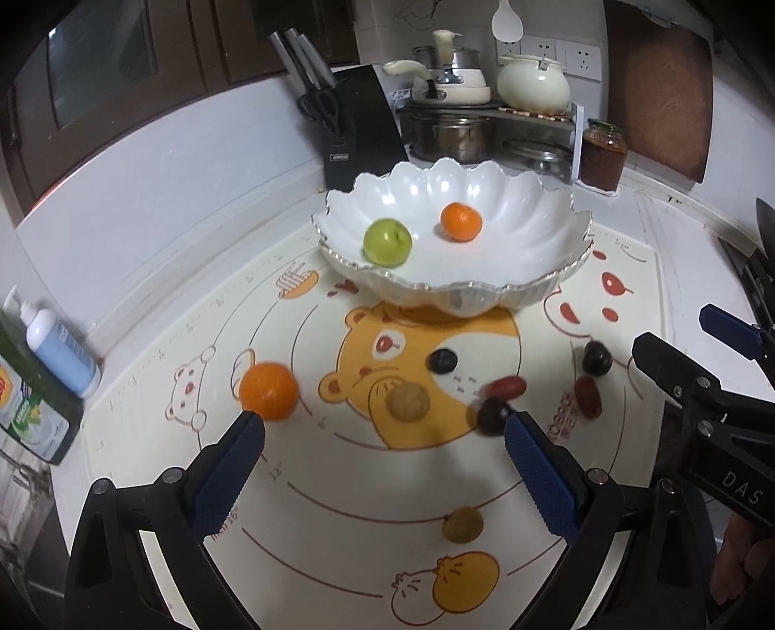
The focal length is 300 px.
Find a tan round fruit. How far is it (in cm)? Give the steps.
Location: (410, 401)
Edge pixels: (392, 415), (426, 389)
Apparent size = sqrt((426 - 392)^2 + (415 - 389)^2) = 43 px
Real size ≈ 2.9 cm
Distance from the camera = focal length * real size / apparent size = 300 * 2.9 / 43 = 20.2 cm
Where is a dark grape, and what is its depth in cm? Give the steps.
Location: (442, 361)
Edge pixels: (426, 361), (457, 361)
Apparent size = 457 - 426 = 31 px
Real size ≈ 2.3 cm
Distance from the camera = focal length * real size / apparent size = 300 * 2.3 / 31 = 22.3 cm
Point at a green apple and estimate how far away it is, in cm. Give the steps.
Location: (387, 242)
Edge pixels: (365, 232), (409, 254)
Apparent size = sqrt((409 - 365)^2 + (254 - 232)^2) = 49 px
Real size ≈ 4.7 cm
Distance from the camera = focal length * real size / apparent size = 300 * 4.7 / 49 = 28.8 cm
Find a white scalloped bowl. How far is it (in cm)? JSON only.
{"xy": [556, 242], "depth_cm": 27.4}
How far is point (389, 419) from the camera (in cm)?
20.2
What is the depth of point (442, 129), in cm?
50.0
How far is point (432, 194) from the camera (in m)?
0.370
